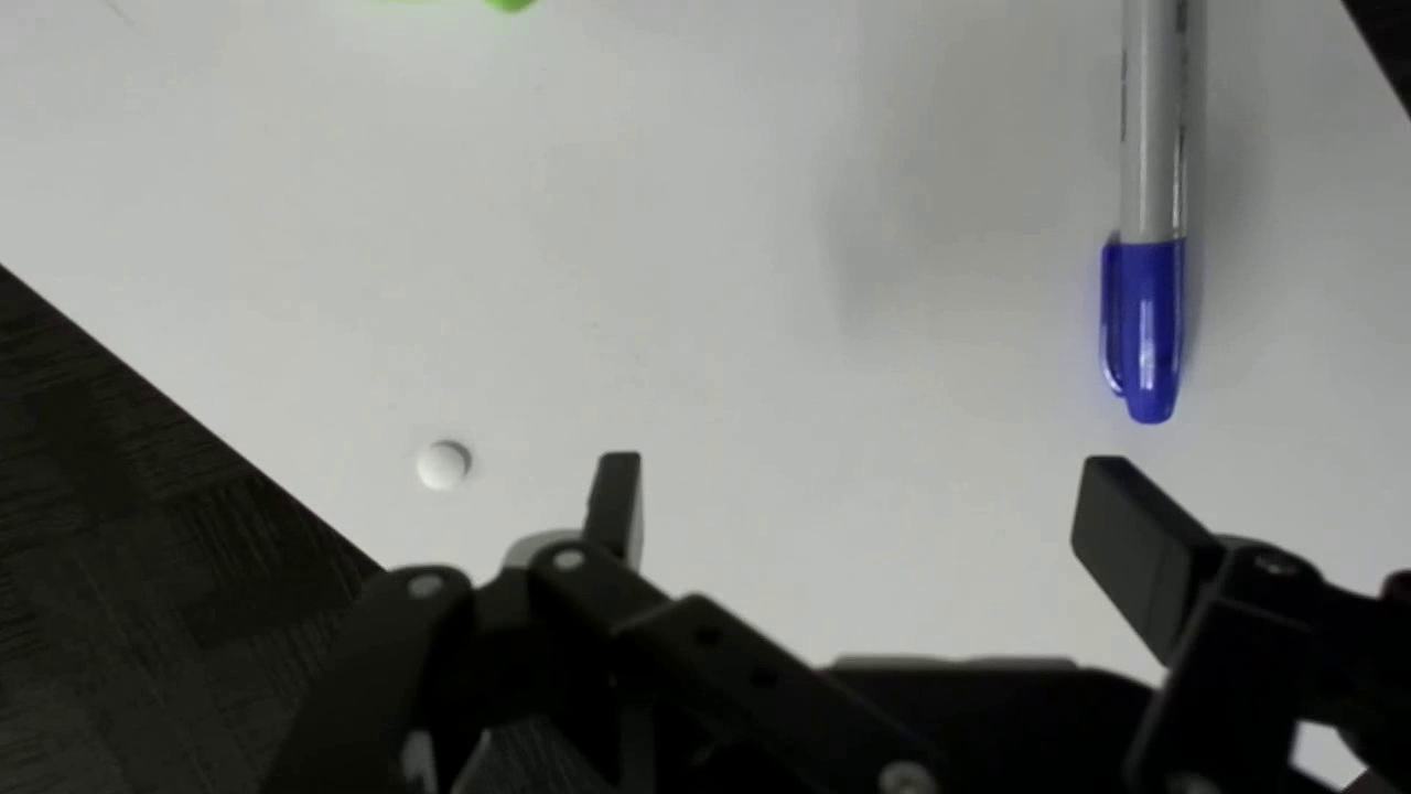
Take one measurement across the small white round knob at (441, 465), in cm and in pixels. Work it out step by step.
Real size ≈ 1.5 cm
Endpoints: (416, 465), (472, 465)
Size in pixels = 472 − 416 = 56 px
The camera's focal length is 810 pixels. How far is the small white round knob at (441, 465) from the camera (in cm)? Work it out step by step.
Depth = focal length × real size / size in pixels = 810 × 1.5 / 56 = 21.7 cm
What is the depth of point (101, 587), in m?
0.831
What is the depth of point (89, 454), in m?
0.800
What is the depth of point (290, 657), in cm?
86.9
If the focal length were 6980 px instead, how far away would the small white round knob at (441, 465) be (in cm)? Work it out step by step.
Depth = focal length × real size / size in pixels = 6980 × 1.5 / 56 = 187.0 cm
